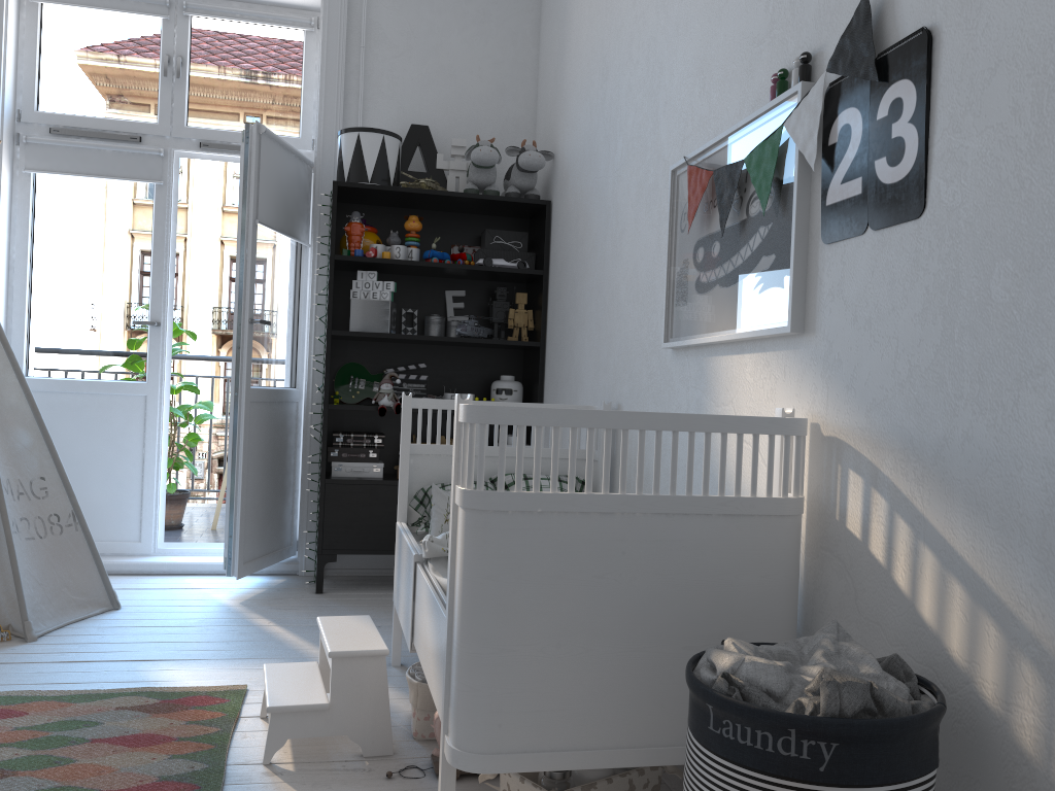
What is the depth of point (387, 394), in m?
3.698
